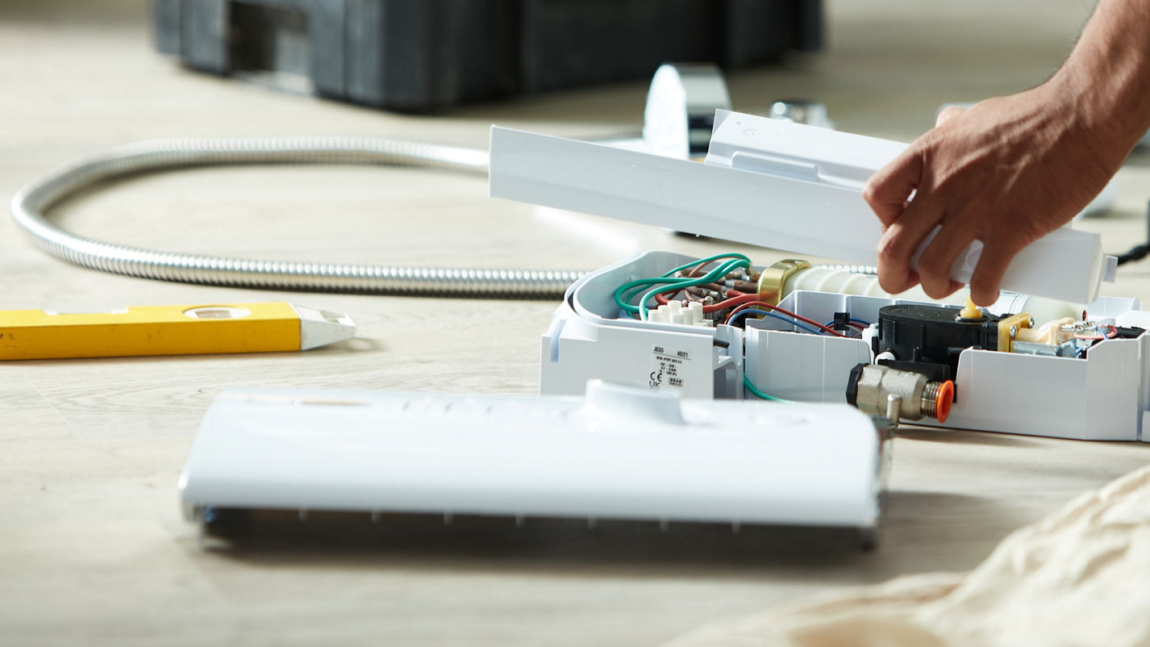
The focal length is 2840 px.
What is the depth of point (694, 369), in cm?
145.9
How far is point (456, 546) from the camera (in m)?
1.339
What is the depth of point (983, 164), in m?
1.380
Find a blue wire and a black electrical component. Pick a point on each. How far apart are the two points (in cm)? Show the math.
Blue wire: at (776, 316), depth ≈ 153.0 cm
Black electrical component: at (932, 336), depth ≈ 147.9 cm
Gap in the image plane ≈ 8.1 cm
Depth gap = 153.0 - 147.9 = 5.1 cm
Straight-line distance = sqrt(gap in the image plane^2 + depth gap^2) = sqrt(8.1^2 + 5.1^2) = 9.6 cm
